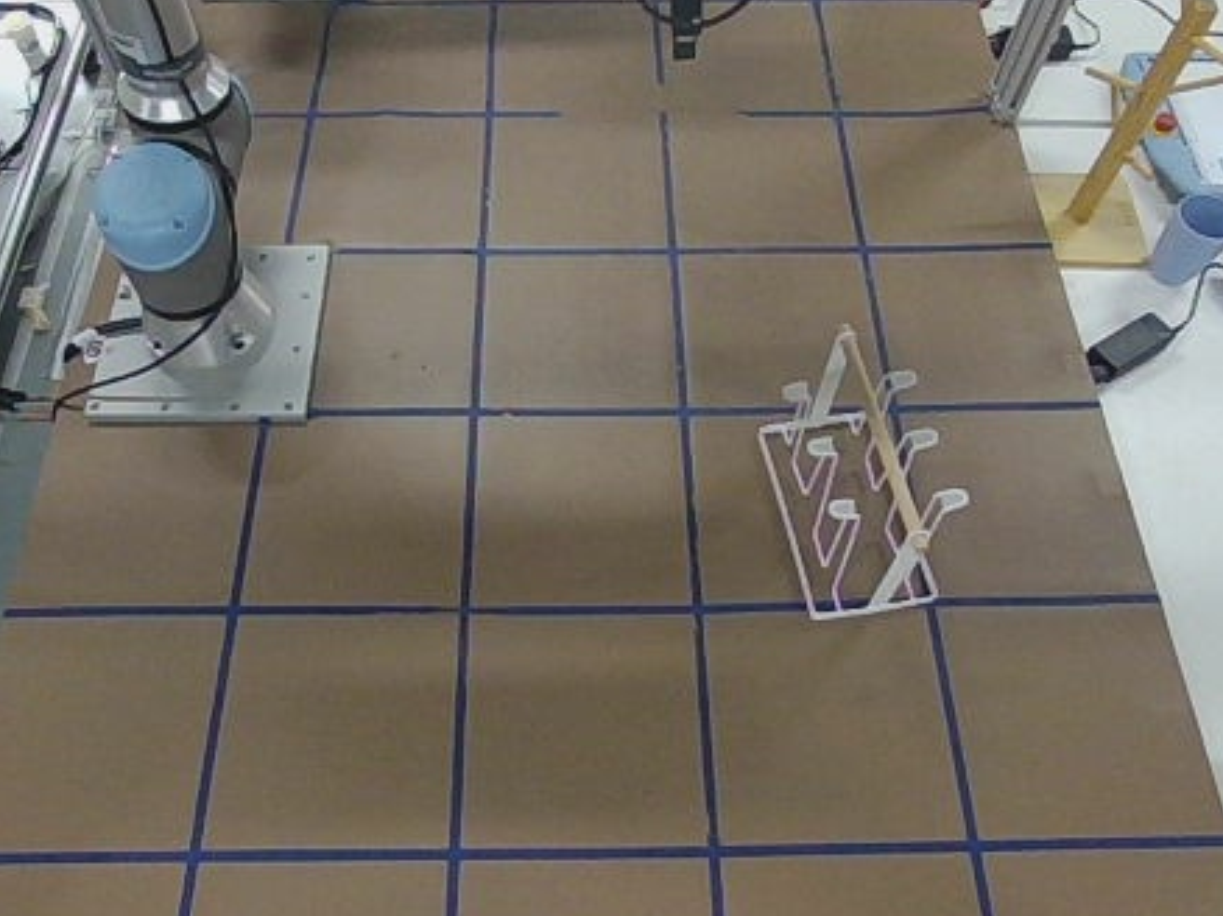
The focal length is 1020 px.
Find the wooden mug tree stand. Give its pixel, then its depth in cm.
(1095, 213), 139.1 cm
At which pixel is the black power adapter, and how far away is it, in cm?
(1126, 347), 128.4 cm
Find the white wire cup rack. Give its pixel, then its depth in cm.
(841, 459), 114.5 cm
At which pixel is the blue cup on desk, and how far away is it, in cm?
(1202, 224), 130.6 cm
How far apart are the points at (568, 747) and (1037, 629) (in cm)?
49.2
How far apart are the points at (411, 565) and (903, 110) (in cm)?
92.4
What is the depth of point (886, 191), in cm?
134.7
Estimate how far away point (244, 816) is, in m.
0.965
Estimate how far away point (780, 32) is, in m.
1.505
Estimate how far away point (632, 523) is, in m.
1.112
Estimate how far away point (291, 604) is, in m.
1.067
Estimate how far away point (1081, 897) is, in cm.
92.2
